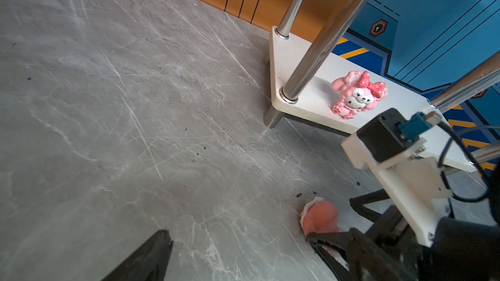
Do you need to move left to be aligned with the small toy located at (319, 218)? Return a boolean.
False
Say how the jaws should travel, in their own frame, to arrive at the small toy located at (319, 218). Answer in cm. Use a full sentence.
The gripper should go 7.6 cm right, 9.7 cm down and 9.5 cm forward.
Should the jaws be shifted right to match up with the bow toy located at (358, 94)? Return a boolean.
True
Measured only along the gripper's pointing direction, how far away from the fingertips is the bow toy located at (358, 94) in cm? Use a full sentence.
Moving straight along its axis, the tool tip reaches the level of the bow toy located at (358, 94) after 18.5 cm.
